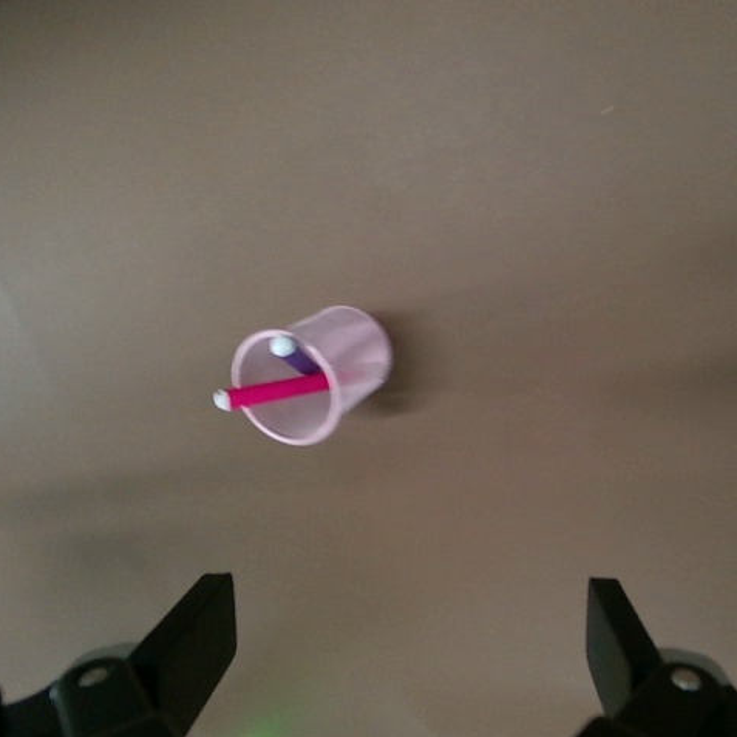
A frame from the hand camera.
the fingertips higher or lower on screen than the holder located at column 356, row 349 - lower
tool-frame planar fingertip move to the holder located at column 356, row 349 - left 6.4 centimeters; up 4.2 centimeters
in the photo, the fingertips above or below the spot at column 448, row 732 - above
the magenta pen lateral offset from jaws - left 11.6 centimeters
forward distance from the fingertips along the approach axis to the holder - 31.0 centimeters
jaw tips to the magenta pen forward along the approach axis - 29.0 centimeters
